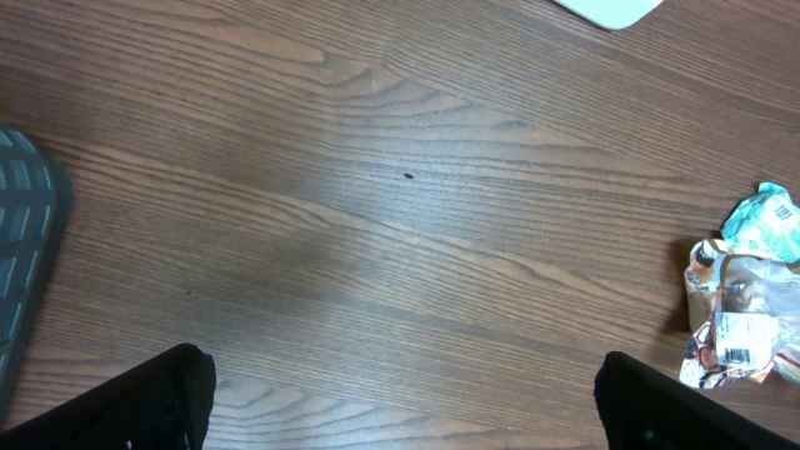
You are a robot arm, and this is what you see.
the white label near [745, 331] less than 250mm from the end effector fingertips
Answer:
no
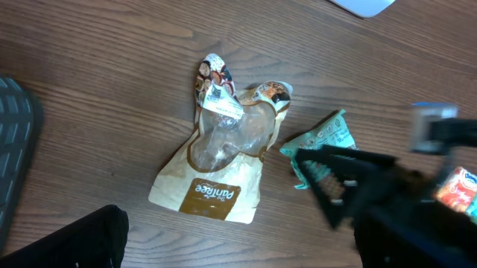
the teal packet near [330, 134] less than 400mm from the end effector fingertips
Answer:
yes
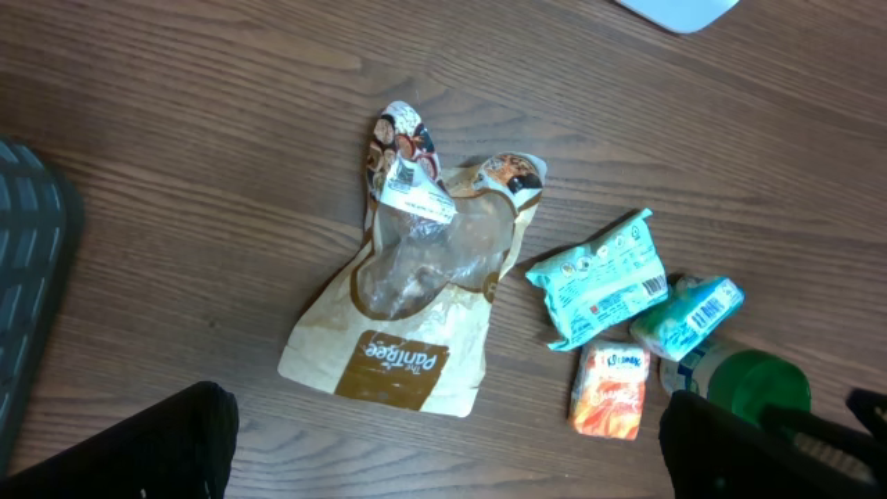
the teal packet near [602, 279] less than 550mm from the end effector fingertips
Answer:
yes
